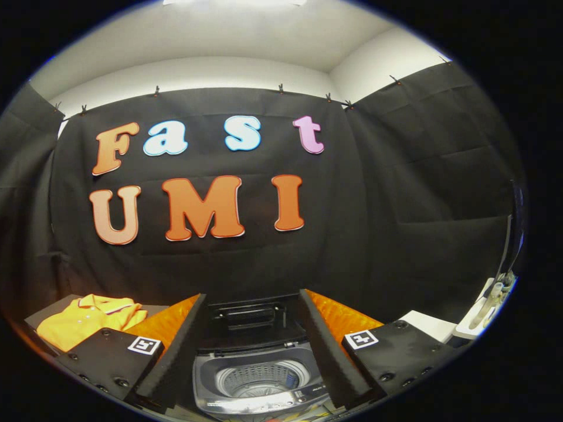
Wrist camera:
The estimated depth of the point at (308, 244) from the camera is 99.9 centimeters.
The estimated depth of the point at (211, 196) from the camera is 82.7 centimeters.
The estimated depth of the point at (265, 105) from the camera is 97.5 centimeters.
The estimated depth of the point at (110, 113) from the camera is 62.0 centimeters.
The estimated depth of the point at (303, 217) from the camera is 99.5 centimeters.
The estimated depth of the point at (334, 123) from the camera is 115.0 centimeters.
